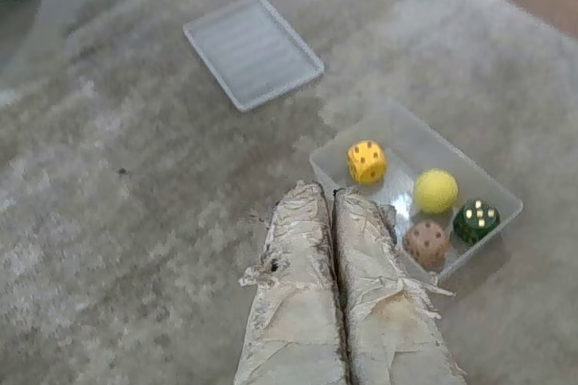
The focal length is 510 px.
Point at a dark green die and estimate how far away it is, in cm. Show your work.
Pixel: (475, 221)
Edges: (458, 237), (490, 205)
Size in the image = √((490 − 458)² + (237 − 205)²) = 45 px
Actual size ≈ 6.4 cm
Distance = focal length × actual size ÷ size in the image = 510 × 6.4 ÷ 45 = 72.5 cm
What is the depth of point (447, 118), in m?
0.885
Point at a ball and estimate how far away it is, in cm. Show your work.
Pixel: (436, 189)
Edges: (413, 191), (458, 191)
Size in the image = 458 − 413 = 45 px
Actual size ≈ 6.4 cm
Distance = focal length × actual size ÷ size in the image = 510 × 6.4 ÷ 45 = 72.5 cm
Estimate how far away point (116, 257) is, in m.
0.821
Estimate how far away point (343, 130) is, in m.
0.895
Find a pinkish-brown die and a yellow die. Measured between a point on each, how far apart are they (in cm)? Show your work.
Pinkish-brown die: pixel (426, 239), depth ≈ 72.0 cm
Yellow die: pixel (365, 155), depth ≈ 79.8 cm
Offset across the image ≈ 14.9 cm
Depth offset = 79.8 − 72.0 = 7.8 cm
Distance = √(offset across the image² + depth offset²) = √(14.9² + 7.8²) = 16.8 cm
